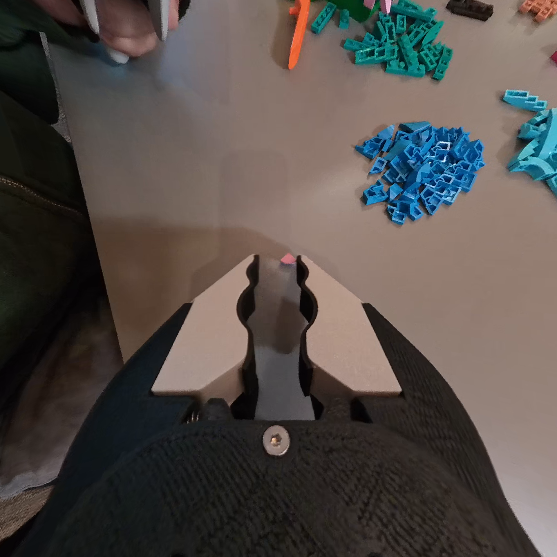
Depth to the spot at pixel x=12, y=440, please. [metres]
The depth is 0.206 m.
whats closer to the camera the spot at pixel x=53, y=269 or the spot at pixel x=374, y=283
The spot at pixel x=374, y=283.
Can you tell me whether the spot at pixel x=529, y=419 or the spot at pixel x=69, y=67 is closer to the camera?
The spot at pixel x=529, y=419, I think.
Range to the spot at pixel x=108, y=86? [metres]
It's 0.182 m away.
Report the point-to-point distance between the spot at pixel x=12, y=440 and the spot at pixel x=69, y=67. [metres]
Around 0.317 m.
How far is the spot at pixel x=377, y=8 from where the picture was taken? [metres]
The spot at pixel x=377, y=8 sits about 0.204 m away.
